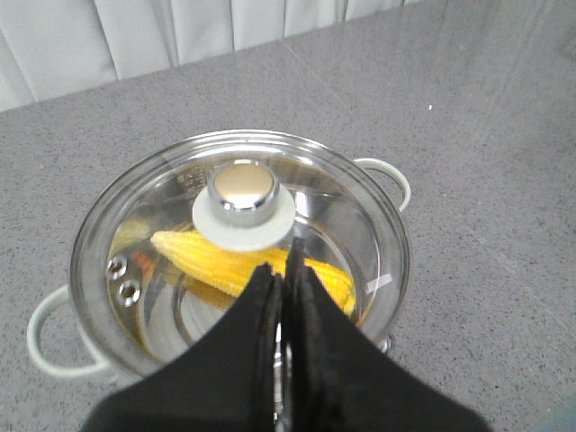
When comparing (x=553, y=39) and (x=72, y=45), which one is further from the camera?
(x=553, y=39)

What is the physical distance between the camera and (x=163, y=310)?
0.35m

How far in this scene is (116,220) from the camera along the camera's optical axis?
348 millimetres

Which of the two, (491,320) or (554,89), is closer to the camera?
(491,320)

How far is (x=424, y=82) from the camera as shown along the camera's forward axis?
0.73 m

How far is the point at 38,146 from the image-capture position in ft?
1.94

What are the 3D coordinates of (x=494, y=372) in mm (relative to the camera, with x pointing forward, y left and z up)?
(405, -187, -160)

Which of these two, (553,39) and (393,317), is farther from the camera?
(553,39)

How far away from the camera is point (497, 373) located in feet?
1.33

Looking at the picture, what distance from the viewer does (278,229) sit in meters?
0.29

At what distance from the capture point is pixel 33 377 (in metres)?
0.39

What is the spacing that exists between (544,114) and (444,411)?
2.384ft

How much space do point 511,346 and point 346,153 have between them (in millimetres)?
304

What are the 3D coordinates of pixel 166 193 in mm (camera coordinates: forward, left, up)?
(385, 107, 2)

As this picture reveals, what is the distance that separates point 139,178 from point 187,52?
0.39m

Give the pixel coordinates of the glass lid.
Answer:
[342, 226]

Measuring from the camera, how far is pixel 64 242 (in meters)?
0.49

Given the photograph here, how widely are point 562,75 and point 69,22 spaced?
76.2 cm
